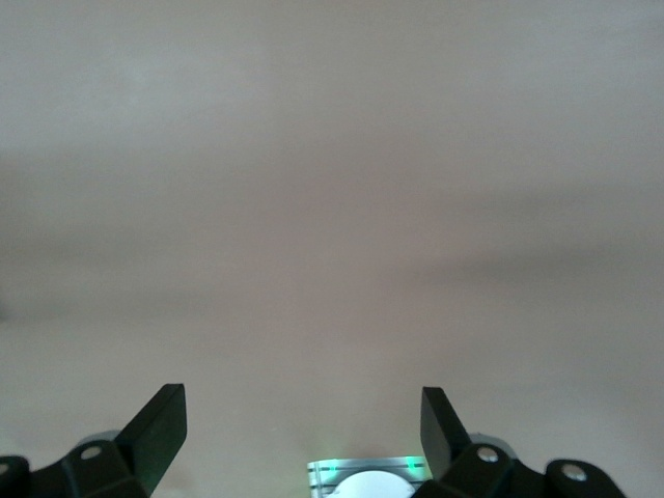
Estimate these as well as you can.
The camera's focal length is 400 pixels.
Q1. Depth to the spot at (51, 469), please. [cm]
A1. Around 11 centimetres.

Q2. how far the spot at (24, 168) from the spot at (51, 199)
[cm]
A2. Looks like 5 centimetres.

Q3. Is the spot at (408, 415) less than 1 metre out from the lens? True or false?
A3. true

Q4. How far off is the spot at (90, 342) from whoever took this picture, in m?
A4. Roughly 0.61 metres.

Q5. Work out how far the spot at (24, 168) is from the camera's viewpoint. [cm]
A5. About 54 centimetres from the camera.

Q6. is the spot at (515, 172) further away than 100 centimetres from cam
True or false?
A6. false

